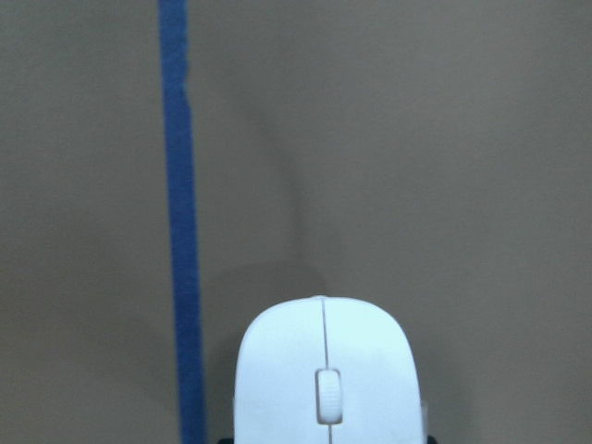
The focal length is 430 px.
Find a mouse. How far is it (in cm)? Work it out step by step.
Location: (327, 375)
Edges: (236, 370), (415, 370)
Apparent size = 415 - 236 = 179 px
Actual size ~ 5.1 cm
Depth = focal length * actual size / apparent size = 430 * 5.1 / 179 = 12.3 cm
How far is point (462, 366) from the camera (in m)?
0.177
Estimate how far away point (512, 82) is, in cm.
16.7
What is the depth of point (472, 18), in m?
0.164
